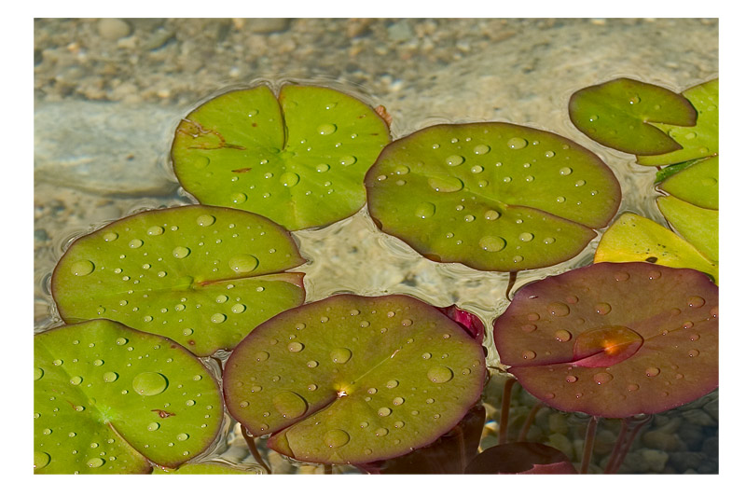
Query: If I drew a straight line from the lily pad stem at pixel (505, 409) to the green lily pad at pixel (353, 379), how long would it be in mm? A rough figure will do.
Result: 77 mm.
Query: If I drew a straight line from point (414, 88) to the smooth stone at pixel (104, 146), how long would it be in mm? A rough figure will do.
Result: 195 mm.
Query: If I drew a straight line from point (393, 233) to point (641, 291), how long would it be in mm? A rough figure will do.
Result: 132 mm.
Query: Seen from the camera, which is farther off, the smooth stone at pixel (104, 146) or the green lily pad at pixel (353, 379)?
Result: The smooth stone.
Query: What depth does the camera see point (393, 233) at in mm? A rough figure will do.
Result: 612 mm.
Query: Depth comparison between point (641, 291) and point (414, 88): which is farther?
Result: Point (414, 88).
Query: Please tell me the depth of the lily pad stem at pixel (505, 409) as seen from the camera. Use mm. A rough figure will do.
Result: 552 mm.
Query: What's the distance to point (288, 323) from the camera position in mm? A rough figure will do.
Result: 556 mm.
